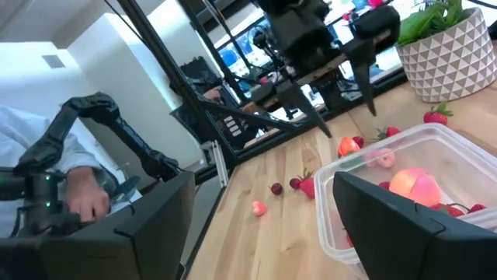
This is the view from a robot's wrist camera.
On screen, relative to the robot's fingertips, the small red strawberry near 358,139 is higher.
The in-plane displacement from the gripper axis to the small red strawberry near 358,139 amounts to 8.2 in to the right and 4.6 in down.
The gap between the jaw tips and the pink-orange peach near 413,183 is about 9.4 in.
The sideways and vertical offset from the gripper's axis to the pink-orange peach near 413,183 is 6.7 in to the right and 3.3 in down.
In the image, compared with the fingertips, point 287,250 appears lower.
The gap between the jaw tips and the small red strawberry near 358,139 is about 17.3 in.
